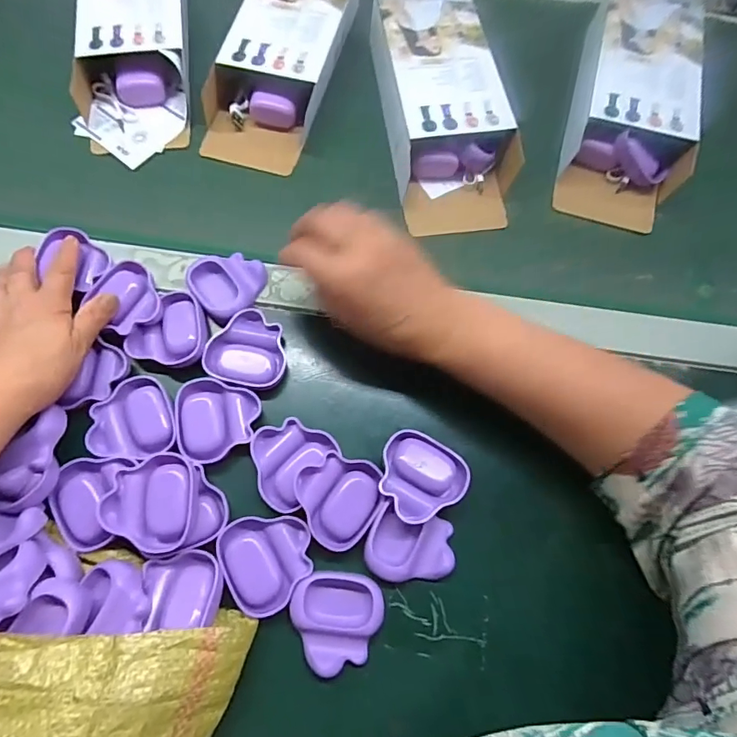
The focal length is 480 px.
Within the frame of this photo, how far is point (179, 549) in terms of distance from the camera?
12.46 inches

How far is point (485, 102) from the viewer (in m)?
0.42

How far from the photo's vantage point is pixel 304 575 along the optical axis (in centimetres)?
32.4

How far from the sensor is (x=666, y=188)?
444mm

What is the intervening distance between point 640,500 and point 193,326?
336 mm

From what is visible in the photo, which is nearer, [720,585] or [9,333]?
[720,585]

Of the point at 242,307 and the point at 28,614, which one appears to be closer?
the point at 28,614

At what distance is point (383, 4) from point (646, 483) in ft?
1.53

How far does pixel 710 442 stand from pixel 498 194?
0.888ft

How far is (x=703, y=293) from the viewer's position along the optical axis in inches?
16.89

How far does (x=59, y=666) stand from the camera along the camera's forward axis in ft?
0.79

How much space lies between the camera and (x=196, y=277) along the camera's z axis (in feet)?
1.28

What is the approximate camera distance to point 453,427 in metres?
0.38

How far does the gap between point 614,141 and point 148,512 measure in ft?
1.61

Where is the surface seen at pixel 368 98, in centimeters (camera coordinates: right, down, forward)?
(-0.2, -27.2, 48.0)

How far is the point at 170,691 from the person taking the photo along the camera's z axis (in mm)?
255

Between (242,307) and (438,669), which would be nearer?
(438,669)

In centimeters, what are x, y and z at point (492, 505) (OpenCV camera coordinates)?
(9.0, 10.0, 35.7)

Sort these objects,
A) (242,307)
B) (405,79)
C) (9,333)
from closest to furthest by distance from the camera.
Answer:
(9,333) → (242,307) → (405,79)

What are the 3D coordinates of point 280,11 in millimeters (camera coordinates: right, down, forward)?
(-84, -336, 444)

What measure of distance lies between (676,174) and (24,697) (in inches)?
23.23

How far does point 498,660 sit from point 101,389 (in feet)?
1.12

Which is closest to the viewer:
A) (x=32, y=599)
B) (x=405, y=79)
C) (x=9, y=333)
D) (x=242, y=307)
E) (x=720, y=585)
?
(x=720, y=585)
